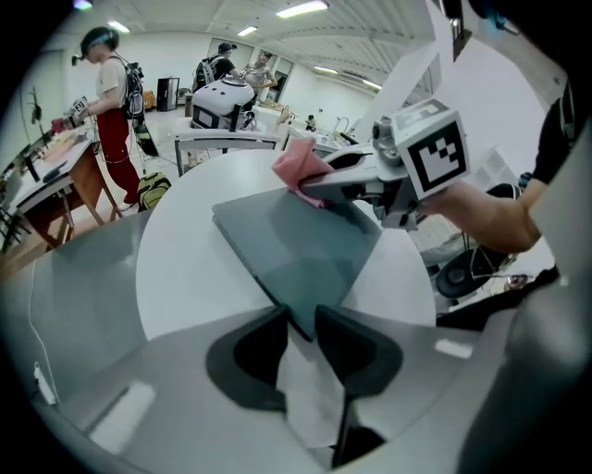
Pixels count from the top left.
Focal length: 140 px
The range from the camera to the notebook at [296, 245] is 14 cm.
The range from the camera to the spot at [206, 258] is 11 cm.
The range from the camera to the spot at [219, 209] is 13 cm.
